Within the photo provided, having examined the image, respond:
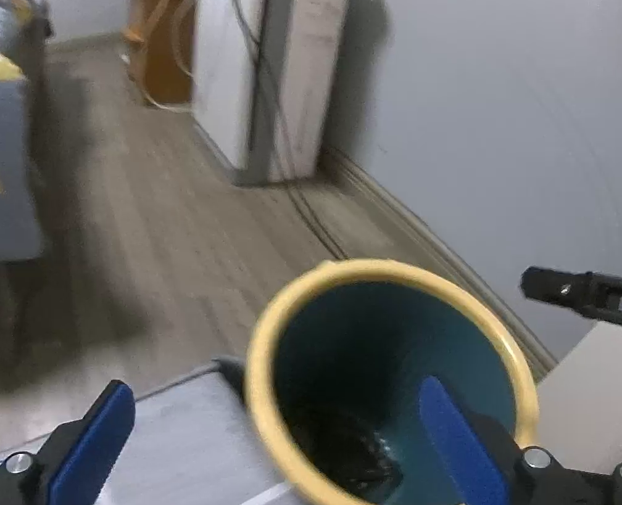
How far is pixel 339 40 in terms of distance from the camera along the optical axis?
79.7 cm

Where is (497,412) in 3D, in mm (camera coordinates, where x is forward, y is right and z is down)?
(317, 186, 152)

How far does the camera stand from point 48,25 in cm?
131.8

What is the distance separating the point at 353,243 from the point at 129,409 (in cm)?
76.3

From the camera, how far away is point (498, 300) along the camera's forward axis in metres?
0.677

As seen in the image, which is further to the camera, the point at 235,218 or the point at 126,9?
the point at 126,9

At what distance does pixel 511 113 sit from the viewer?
0.566m

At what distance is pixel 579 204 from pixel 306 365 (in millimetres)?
496

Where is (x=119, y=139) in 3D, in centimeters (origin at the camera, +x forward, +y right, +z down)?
(105.0, -59.3, -36.6)

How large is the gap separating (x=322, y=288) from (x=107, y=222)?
0.616m

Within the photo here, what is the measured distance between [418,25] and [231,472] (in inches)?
32.14

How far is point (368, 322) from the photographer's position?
0.405 meters

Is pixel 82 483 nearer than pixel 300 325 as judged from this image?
Yes

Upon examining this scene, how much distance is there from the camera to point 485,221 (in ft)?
2.215

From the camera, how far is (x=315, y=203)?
941 mm

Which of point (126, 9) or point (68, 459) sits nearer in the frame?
point (68, 459)

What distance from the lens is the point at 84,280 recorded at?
61.8 cm

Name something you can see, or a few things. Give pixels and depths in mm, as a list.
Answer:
- white appliance [273, 55]: 742 mm
